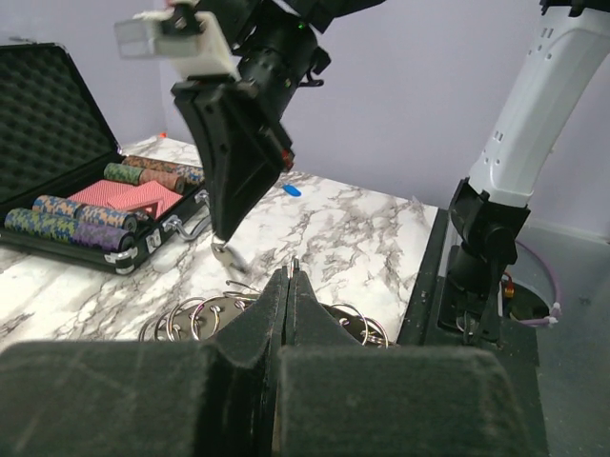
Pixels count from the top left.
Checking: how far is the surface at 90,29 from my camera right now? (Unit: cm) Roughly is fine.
72 centimetres.
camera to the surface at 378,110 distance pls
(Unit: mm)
752 millimetres.
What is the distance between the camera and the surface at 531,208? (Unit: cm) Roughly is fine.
71 centimetres.
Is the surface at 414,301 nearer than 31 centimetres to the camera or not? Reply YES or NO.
NO.
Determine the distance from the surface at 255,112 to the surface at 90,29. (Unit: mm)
645 millimetres.
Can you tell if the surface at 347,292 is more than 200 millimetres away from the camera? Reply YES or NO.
YES.
